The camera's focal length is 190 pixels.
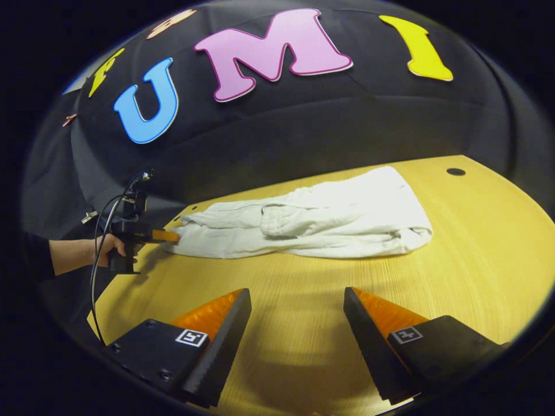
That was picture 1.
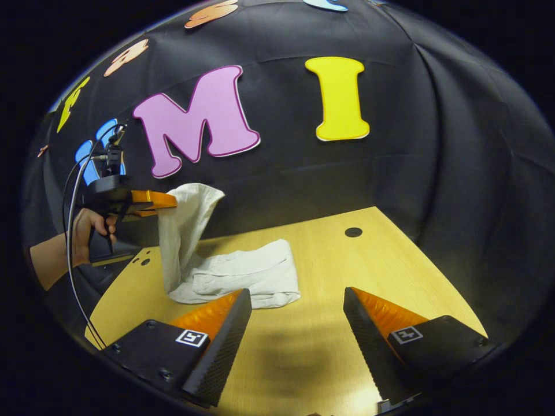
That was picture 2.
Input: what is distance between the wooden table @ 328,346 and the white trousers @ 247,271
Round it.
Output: approximately 10 inches
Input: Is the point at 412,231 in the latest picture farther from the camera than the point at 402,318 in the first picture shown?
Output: yes
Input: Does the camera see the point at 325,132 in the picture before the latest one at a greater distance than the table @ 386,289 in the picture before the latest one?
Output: yes
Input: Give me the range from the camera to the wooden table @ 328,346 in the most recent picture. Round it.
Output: approximately 9 inches
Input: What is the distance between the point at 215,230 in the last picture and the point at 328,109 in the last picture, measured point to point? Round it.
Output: approximately 22 inches
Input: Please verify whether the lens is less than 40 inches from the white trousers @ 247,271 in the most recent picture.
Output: yes
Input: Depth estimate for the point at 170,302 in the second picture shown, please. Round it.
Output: approximately 16 inches
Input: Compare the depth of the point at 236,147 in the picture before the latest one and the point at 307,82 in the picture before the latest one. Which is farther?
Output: the point at 236,147 in the picture before the latest one
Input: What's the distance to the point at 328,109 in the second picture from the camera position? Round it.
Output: approximately 16 inches
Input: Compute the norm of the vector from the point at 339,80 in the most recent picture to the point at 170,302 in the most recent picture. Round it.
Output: approximately 33 inches
